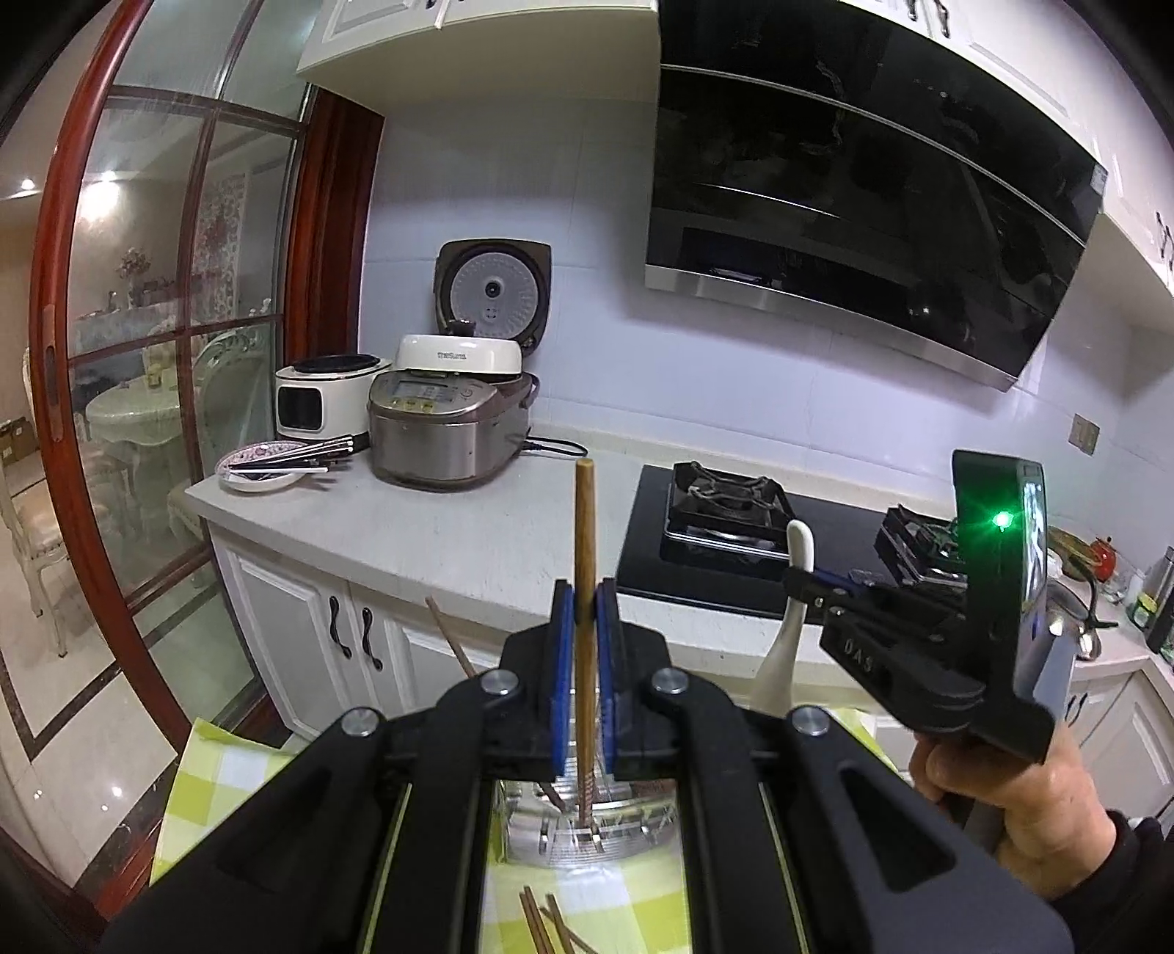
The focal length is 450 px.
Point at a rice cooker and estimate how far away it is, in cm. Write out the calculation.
Pixel: (450, 409)
Opposite edges: (447, 489), (458, 337)
Size in the image = √((458 − 447)² + (489 − 337)²) = 152 px
Actual size ≈ 24.3 cm
Depth = focal length × actual size ÷ size in the image = 450 × 24.3 ÷ 152 = 71.9 cm
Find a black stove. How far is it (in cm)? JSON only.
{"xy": [706, 534], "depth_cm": 65.9}
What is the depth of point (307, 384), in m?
0.72
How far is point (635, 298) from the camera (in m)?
0.90
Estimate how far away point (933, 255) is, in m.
0.56
